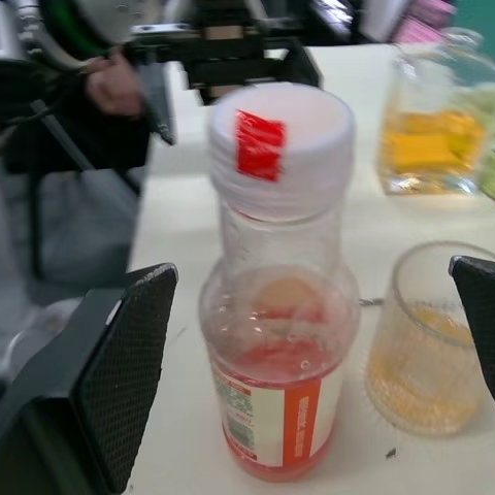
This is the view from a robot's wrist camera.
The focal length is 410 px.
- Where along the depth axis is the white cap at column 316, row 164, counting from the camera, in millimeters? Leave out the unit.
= 92
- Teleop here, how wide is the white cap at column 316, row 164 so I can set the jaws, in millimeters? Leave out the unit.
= 35
